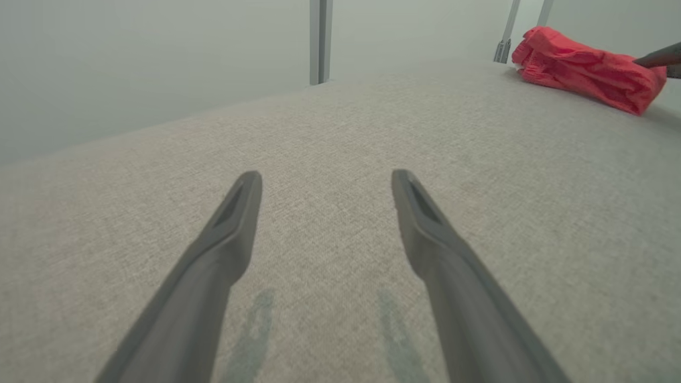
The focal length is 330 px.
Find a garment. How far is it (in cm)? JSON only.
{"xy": [586, 68], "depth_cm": 34.6}
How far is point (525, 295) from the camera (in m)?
0.133
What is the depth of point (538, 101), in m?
0.334
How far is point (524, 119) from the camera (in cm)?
28.8
